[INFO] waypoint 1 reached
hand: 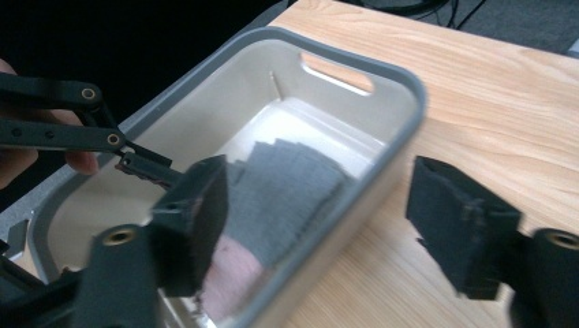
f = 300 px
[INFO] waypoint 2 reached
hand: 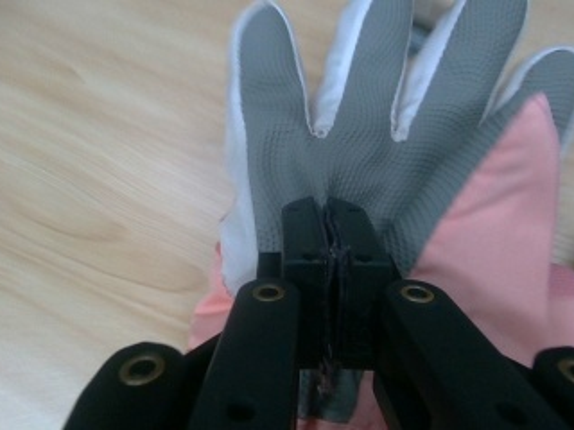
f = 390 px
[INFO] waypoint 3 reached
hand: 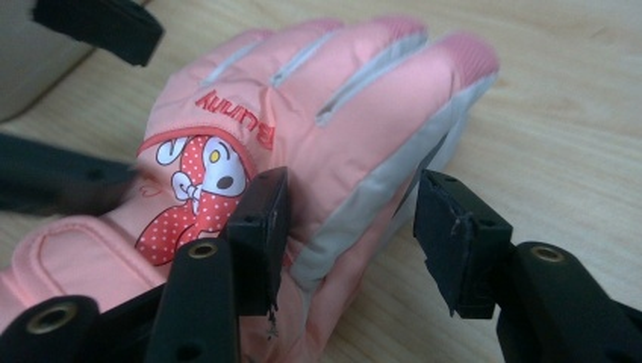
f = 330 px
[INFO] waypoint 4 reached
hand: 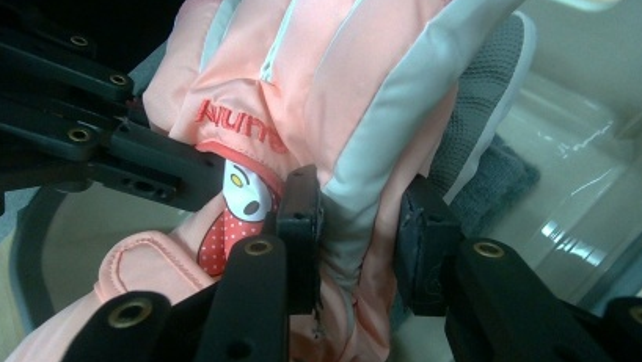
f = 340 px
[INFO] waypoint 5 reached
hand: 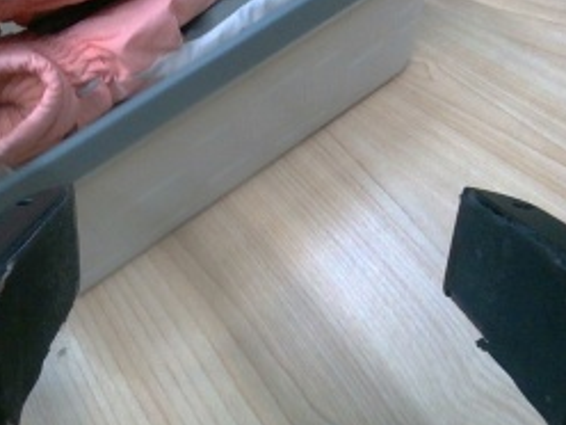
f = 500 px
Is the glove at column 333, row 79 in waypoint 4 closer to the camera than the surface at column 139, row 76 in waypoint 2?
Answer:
Yes
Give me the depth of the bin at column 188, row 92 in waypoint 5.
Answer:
16.9 centimetres
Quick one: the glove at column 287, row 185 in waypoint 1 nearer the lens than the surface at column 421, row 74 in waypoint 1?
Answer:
Yes
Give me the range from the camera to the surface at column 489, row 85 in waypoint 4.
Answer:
11.6 centimetres
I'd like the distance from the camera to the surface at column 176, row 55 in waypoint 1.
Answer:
130.3 centimetres
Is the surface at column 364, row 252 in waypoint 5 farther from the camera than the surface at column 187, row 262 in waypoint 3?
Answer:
Yes
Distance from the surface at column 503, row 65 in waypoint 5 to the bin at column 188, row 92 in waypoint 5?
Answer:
18.2 centimetres
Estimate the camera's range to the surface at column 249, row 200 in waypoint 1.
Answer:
25.8 centimetres
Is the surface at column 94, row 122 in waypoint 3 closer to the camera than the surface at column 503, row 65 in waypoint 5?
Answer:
Yes
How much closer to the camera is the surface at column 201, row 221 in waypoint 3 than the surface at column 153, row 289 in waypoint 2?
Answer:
7.5 centimetres
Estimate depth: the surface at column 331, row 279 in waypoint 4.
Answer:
9.0 centimetres
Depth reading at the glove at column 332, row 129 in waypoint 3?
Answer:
8.8 centimetres
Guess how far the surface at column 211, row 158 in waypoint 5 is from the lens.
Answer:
21.1 centimetres
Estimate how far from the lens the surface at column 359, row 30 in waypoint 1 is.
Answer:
38.8 centimetres
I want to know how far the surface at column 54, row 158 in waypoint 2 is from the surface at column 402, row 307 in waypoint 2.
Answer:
17.7 centimetres
